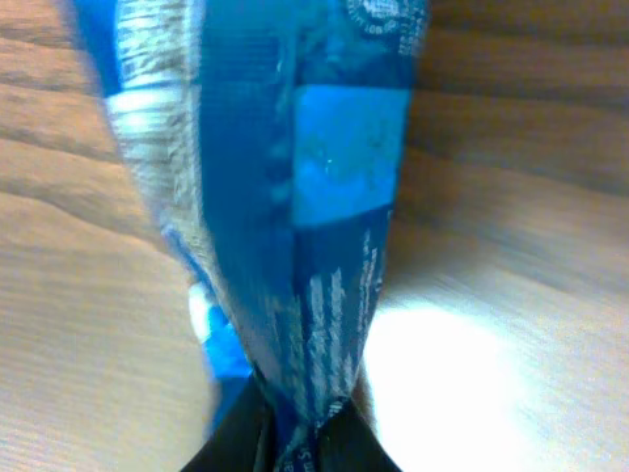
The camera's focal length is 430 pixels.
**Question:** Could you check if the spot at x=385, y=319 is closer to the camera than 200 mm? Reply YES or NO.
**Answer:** YES.

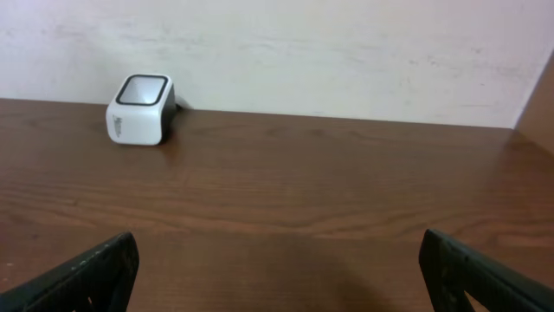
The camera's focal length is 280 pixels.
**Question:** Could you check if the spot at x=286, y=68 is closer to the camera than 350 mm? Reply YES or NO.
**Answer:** NO.

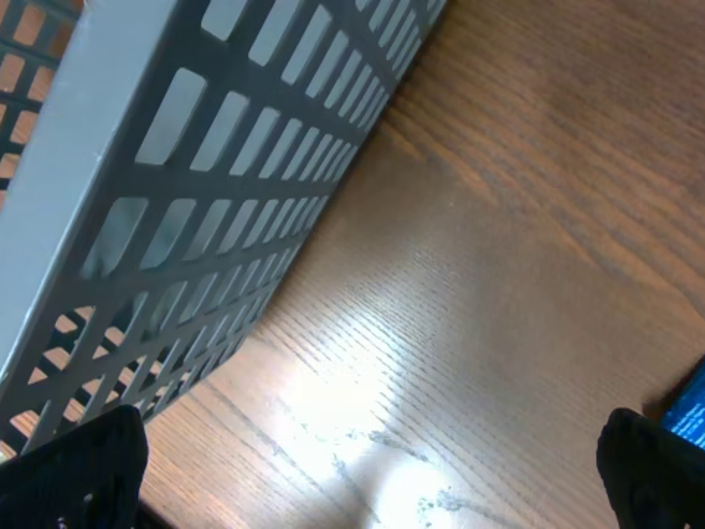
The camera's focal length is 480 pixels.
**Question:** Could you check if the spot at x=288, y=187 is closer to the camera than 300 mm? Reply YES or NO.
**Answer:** YES.

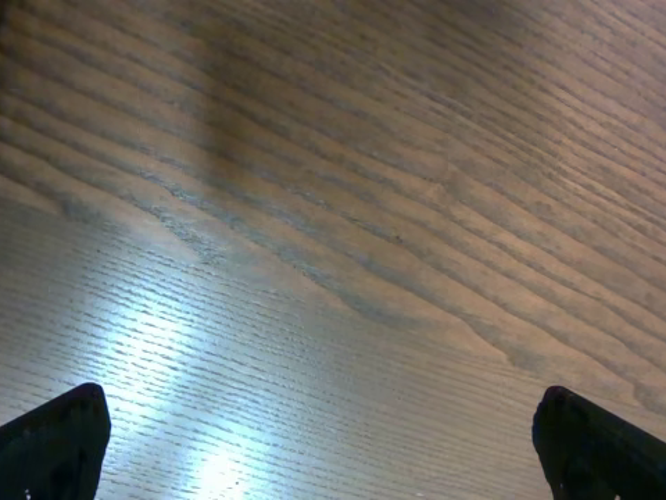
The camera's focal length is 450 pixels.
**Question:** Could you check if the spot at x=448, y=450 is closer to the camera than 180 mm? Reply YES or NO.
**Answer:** NO.

